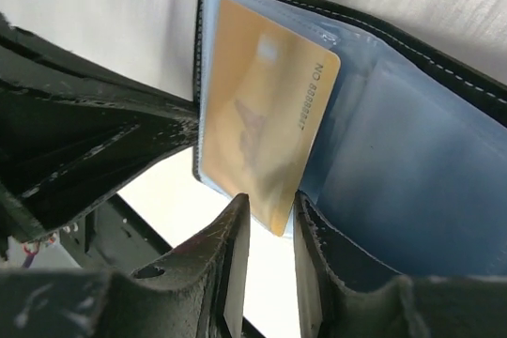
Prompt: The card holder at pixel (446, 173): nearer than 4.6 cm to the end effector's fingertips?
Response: No.

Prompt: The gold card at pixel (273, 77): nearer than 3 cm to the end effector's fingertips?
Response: No.

